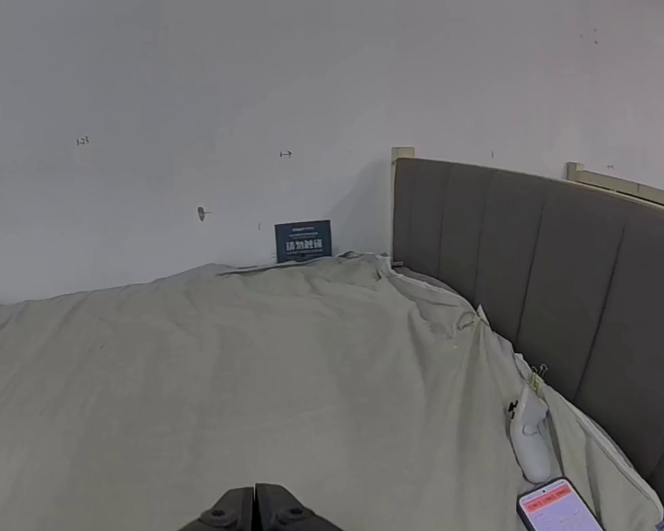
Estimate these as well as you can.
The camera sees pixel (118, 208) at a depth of 104 cm.
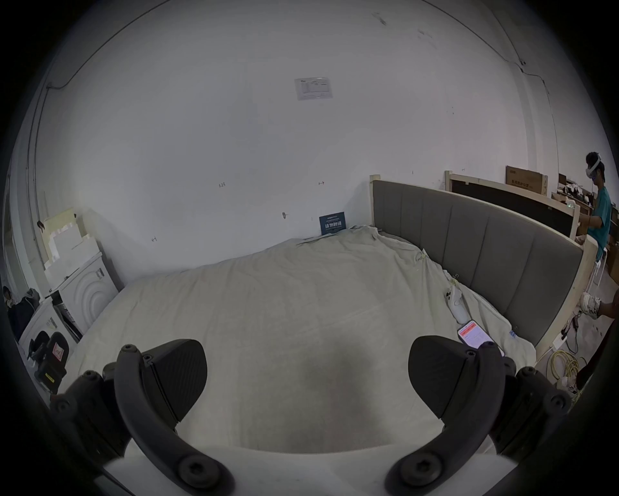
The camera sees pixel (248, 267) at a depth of 94 cm.
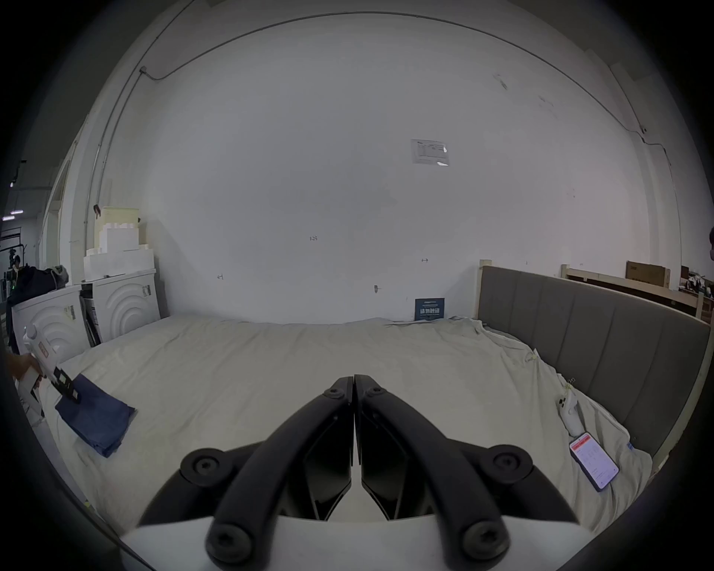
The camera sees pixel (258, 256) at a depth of 114 cm.
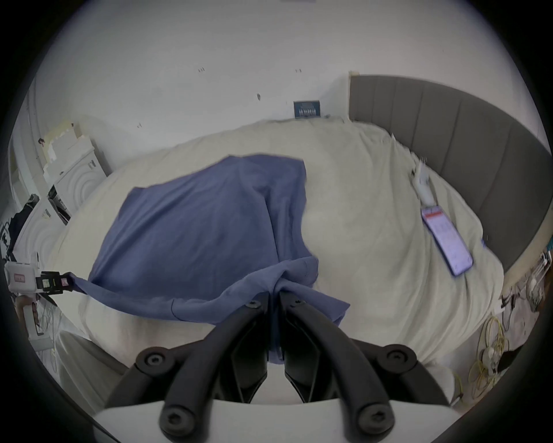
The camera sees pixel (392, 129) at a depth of 47 cm.
